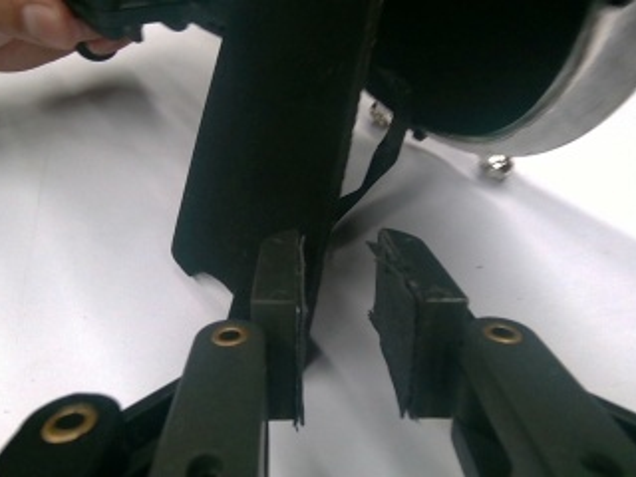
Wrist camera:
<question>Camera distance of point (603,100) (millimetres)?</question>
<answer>105</answer>
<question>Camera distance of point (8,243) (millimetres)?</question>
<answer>181</answer>
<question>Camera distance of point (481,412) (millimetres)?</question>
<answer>66</answer>
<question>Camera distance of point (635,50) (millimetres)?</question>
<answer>94</answer>
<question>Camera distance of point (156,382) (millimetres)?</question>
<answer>137</answer>
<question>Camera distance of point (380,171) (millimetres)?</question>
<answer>176</answer>
